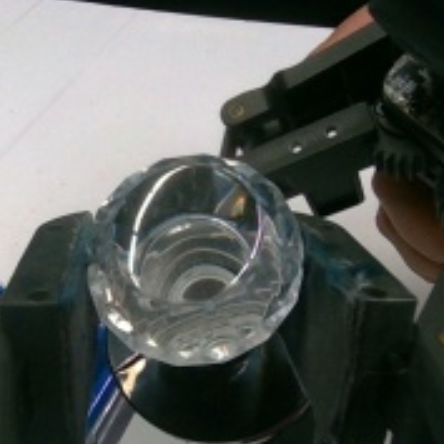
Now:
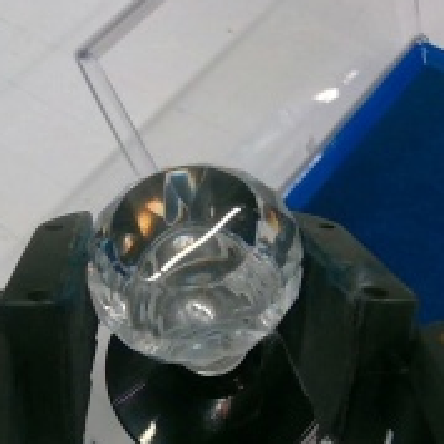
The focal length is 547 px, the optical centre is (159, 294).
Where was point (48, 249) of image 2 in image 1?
on the gripper
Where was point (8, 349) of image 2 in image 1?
on the gripper
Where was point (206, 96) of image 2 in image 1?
out of view
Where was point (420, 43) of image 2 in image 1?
out of view
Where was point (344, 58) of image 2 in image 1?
out of view
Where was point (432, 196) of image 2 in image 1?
out of view
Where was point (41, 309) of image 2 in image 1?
on the gripper
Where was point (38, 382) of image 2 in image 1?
on the gripper
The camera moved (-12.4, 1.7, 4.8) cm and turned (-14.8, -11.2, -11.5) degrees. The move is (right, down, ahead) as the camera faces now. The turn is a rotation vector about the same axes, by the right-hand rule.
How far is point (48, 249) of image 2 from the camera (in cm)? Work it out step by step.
Same point in image 1: it moves with the camera, so can't triangulate
Depth by eye ~ 9.6 cm
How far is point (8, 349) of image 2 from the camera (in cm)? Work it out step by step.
Same point in image 1: it moves with the camera, so can't triangulate
Depth by eye ~ 7.8 cm
